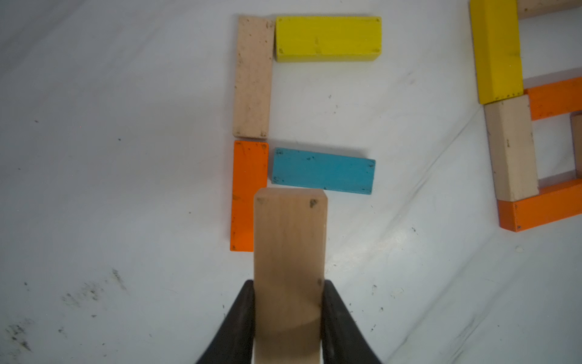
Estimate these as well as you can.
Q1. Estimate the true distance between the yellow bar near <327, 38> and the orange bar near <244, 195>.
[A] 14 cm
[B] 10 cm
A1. A

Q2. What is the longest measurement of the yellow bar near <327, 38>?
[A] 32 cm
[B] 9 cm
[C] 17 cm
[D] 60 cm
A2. B

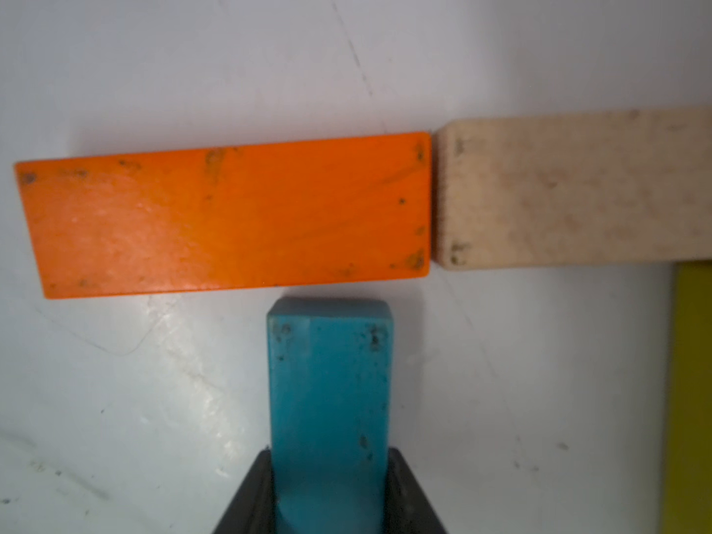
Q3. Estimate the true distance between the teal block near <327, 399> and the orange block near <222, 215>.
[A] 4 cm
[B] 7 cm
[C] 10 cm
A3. A

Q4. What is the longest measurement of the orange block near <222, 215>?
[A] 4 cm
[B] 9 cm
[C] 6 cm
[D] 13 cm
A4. B

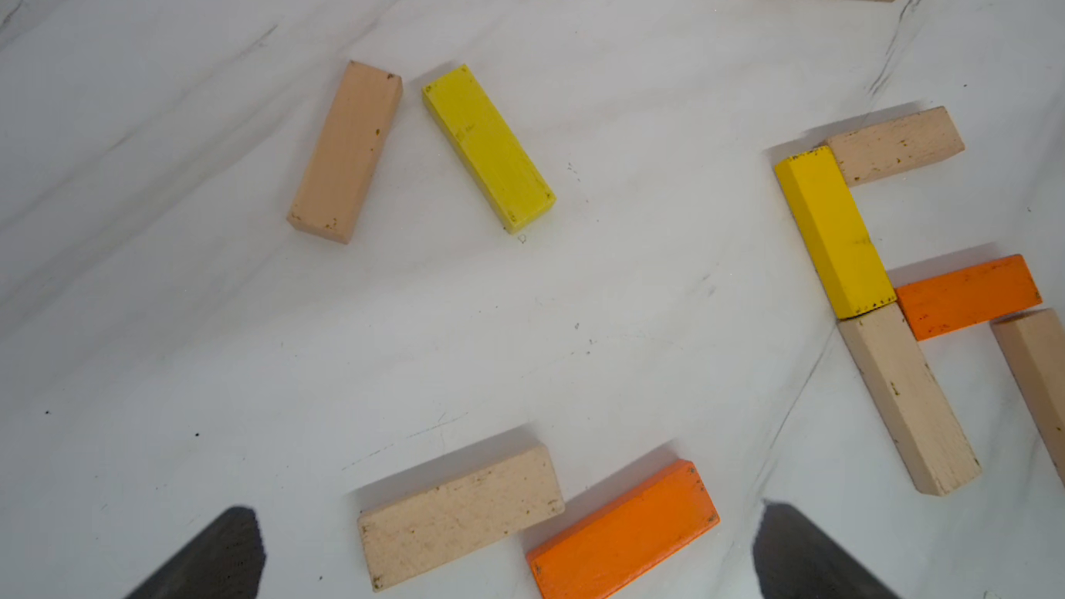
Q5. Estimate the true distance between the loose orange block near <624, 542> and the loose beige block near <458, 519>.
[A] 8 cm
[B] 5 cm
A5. A

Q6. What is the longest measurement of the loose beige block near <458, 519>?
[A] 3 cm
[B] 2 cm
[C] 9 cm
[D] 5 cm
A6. C

